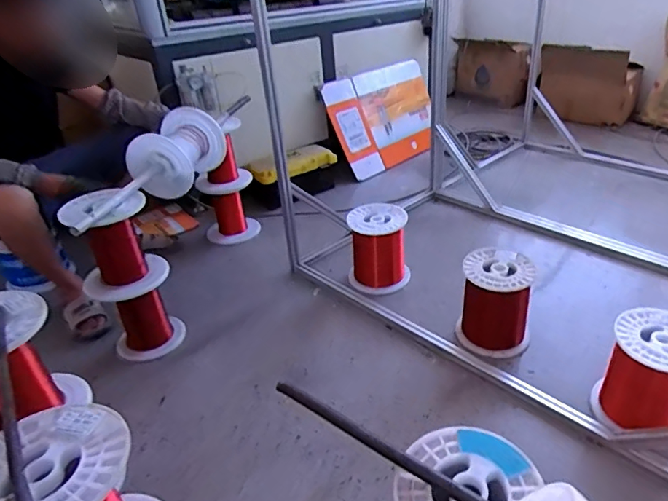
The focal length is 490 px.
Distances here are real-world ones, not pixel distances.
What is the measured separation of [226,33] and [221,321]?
1.153 metres

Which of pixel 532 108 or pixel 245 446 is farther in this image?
pixel 532 108

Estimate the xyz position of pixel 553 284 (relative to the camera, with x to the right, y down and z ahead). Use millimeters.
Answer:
(720, 111, 1550)

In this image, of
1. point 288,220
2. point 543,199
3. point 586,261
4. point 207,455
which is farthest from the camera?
point 543,199

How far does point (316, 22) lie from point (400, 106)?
2.091 feet

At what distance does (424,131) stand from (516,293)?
1509mm

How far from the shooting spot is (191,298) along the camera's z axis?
1.626m

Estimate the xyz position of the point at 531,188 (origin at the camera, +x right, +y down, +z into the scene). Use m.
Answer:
(0.907, -0.286, 2.176)

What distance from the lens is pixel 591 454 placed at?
3.429 ft

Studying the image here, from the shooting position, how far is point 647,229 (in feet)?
6.296

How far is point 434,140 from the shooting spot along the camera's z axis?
208.2cm

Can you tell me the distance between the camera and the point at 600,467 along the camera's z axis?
103.0cm

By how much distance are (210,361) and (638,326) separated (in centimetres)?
110.8

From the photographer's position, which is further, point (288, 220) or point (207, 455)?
point (288, 220)

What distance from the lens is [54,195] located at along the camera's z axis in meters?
1.493

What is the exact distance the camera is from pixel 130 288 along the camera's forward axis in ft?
4.413

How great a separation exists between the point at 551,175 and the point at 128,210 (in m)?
1.856

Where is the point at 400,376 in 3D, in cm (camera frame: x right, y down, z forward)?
(17.9, 33.9, 130.2)

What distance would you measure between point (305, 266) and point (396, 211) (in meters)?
0.386

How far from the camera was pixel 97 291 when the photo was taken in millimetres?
1397

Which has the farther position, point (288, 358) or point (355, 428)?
point (288, 358)

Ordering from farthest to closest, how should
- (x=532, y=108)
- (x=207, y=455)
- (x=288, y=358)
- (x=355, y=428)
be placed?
(x=532, y=108), (x=288, y=358), (x=207, y=455), (x=355, y=428)

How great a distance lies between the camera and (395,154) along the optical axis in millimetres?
2483
